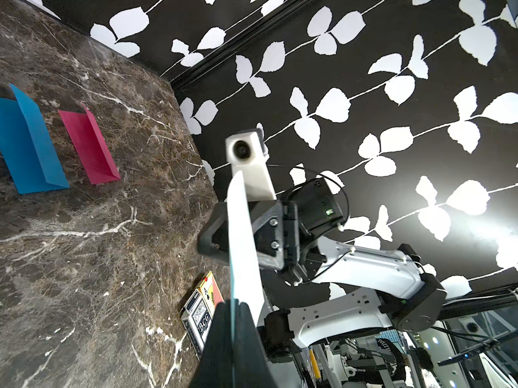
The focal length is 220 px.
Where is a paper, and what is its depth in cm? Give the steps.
Pixel: (15, 119)
Edges: (7, 99), (45, 190)
Span in pixels = √((45 − 7)² + (190 − 99)²) = 99 px
True span ≈ 11.9 cm
Distance from the camera = focal length × true span / span in pixels = 220 × 11.9 / 99 = 26.4 cm
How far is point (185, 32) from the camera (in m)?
0.619
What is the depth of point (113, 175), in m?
0.367
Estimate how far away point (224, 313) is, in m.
0.082
